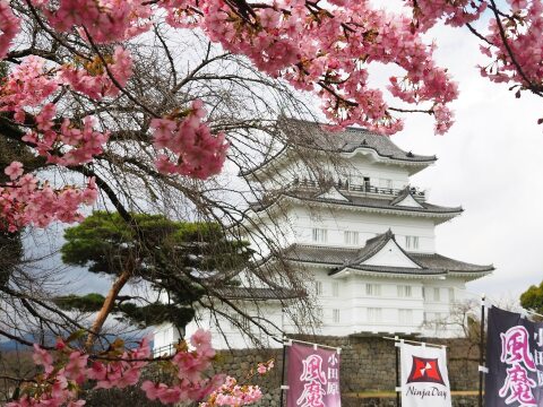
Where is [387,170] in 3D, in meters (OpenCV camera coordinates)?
(4.94, -1.42, 25.35)

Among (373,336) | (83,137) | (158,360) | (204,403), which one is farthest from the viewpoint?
(373,336)

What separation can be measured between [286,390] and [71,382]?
20.7ft

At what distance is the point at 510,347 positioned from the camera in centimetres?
704

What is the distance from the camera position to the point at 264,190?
12.8 feet

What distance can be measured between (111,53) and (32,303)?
2031 millimetres

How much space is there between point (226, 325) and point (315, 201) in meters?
15.7

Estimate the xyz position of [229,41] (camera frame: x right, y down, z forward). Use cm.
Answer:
(-18, -68, 253)

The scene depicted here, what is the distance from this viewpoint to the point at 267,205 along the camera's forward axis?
3.93 meters

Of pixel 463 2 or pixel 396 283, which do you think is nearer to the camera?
pixel 463 2

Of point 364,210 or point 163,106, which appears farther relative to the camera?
point 364,210

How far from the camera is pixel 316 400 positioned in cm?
769

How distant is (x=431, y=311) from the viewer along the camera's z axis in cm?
2318

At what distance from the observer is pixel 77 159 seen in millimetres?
2480

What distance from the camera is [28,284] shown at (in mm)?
4566

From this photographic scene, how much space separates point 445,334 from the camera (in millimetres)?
22936

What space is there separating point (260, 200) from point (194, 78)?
1.09m

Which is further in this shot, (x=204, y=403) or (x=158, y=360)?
(x=204, y=403)

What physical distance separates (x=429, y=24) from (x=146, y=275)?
2.85m

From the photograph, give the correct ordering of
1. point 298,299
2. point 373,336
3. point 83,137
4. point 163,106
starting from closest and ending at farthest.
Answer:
1. point 83,137
2. point 163,106
3. point 298,299
4. point 373,336

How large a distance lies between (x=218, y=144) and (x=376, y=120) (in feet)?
6.22

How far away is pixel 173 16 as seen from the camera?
12.2 ft

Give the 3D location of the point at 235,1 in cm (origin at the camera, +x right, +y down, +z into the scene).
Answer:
(-13, -71, 214)
